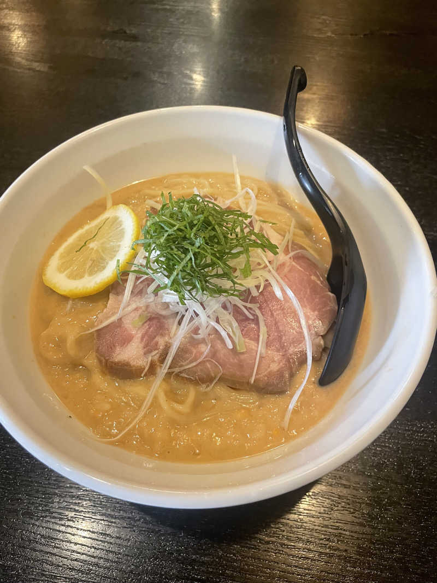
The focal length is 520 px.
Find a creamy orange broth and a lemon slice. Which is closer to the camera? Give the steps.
Creamy orange broth: at (167, 416), depth ≈ 23.3 cm
Lemon slice: at (94, 253), depth ≈ 25.9 cm
Depths: 23.3 < 25.9
Answer: creamy orange broth
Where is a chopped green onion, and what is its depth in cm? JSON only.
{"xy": [198, 247], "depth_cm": 22.8}
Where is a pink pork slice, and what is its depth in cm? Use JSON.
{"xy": [219, 358], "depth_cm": 24.2}
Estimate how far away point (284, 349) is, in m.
0.24
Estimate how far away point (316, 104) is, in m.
0.35
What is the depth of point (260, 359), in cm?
24.1
